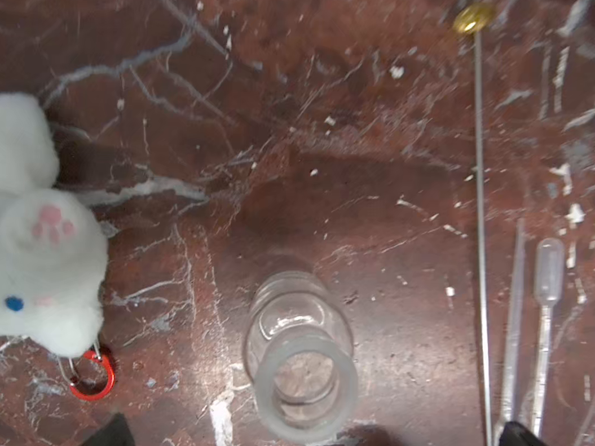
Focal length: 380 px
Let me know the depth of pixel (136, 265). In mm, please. about 194 mm
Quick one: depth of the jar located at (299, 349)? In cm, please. about 12.3 cm
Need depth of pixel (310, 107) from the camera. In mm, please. about 194 mm
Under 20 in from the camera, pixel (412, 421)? yes
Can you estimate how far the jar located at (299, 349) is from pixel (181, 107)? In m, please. about 0.127 m
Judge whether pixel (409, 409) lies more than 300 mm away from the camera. no
